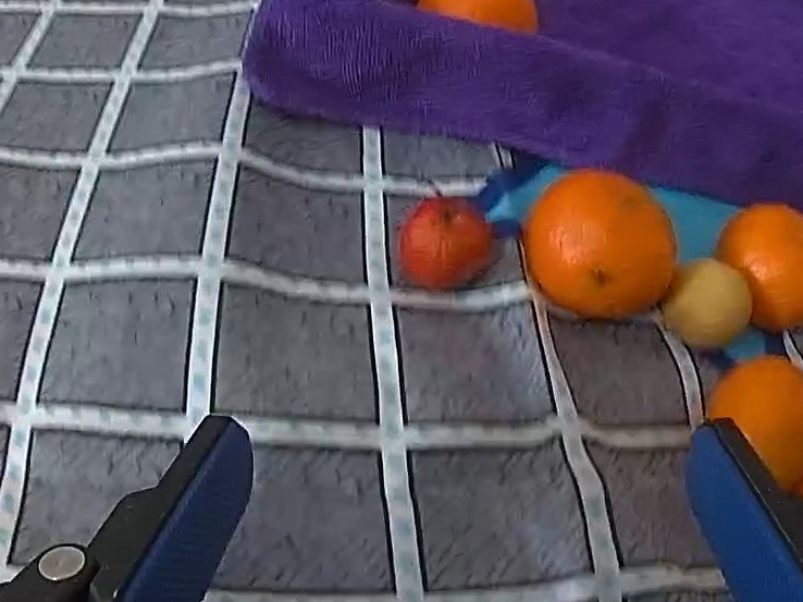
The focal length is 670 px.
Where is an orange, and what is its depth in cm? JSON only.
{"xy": [598, 242], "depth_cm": 16.2}
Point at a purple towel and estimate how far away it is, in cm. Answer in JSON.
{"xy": [695, 54], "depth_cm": 28.0}
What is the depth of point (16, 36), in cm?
19.1
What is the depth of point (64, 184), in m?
0.16
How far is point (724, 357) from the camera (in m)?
0.18
